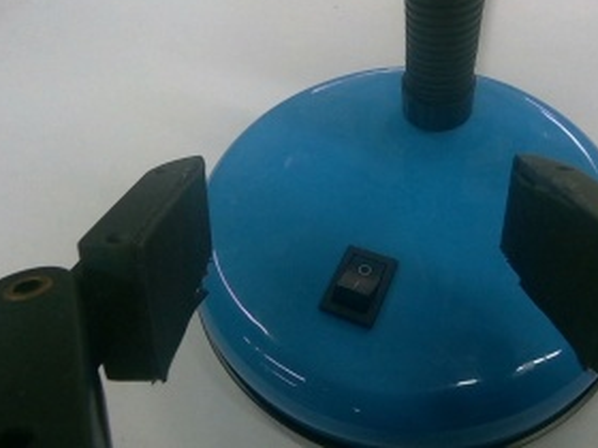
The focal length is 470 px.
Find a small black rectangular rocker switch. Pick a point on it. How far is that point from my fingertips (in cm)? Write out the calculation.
Where the fingertips would meet: pixel (360, 218), depth ≈ 11.2 cm
Small black rectangular rocker switch: pixel (359, 282), depth ≈ 12.6 cm
Ahead = object depth - fingertip depth = 12.6 - 11.2 = 1.4 cm
Right of the fingertips ≈ 0.1 cm
Down from the fingertips ≈ 1.8 cm
Total distance = √(ahead² + right² + down²) = √(1.4² + 0.1² + 1.8²) = 2.3 cm
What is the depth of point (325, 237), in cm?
13.9
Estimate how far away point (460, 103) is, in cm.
15.5
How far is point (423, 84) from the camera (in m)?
0.15
